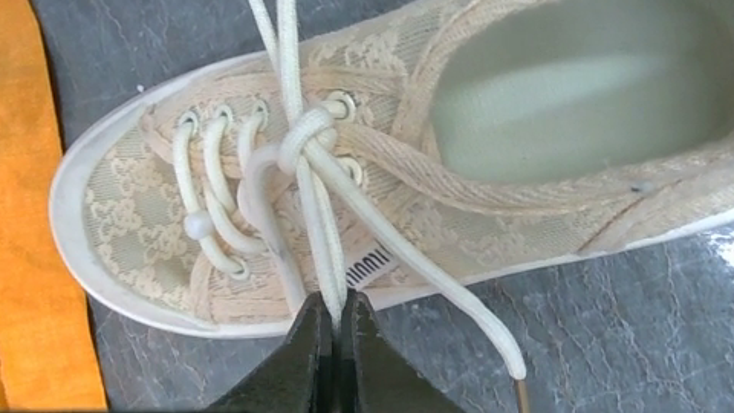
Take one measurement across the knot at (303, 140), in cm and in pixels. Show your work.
True span ≈ 1.5 cm
Edges: (279, 156), (334, 120)
Span in pixels = √((334 − 279)² + (156 − 120)²) = 66 px
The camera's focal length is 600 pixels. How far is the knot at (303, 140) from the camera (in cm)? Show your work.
Distance = focal length × true span / span in pixels = 600 × 1.5 / 66 = 13.6 cm
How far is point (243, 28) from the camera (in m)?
0.225
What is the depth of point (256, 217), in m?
0.164
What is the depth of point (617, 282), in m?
0.188
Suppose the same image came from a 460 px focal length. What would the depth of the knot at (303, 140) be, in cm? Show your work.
Distance = focal length × true span / span in pixels = 460 × 1.5 / 66 = 10.5 cm
